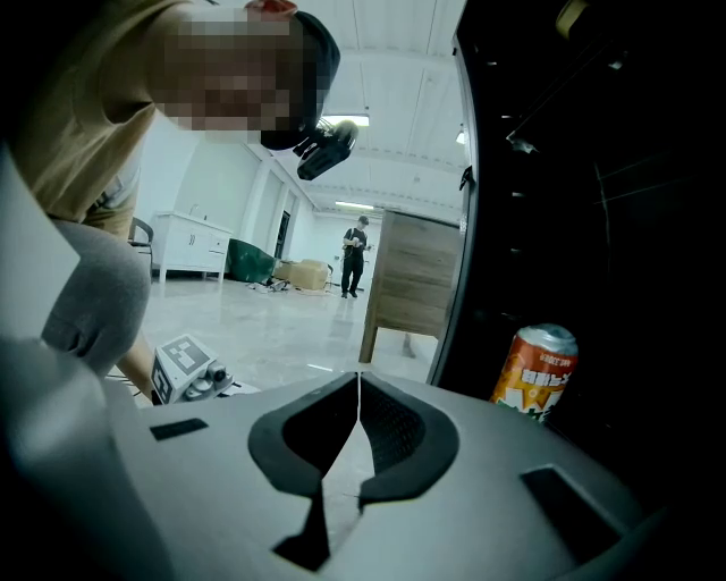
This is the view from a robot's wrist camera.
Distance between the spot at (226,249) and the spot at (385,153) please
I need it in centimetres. About 315.7 centimetres
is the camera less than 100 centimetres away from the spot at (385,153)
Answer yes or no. No
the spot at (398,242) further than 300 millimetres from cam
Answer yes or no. Yes
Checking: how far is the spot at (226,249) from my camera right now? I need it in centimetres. About 203.9 centimetres
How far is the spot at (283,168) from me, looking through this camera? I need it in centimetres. About 337.2 centimetres
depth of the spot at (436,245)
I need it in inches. About 29.3 inches
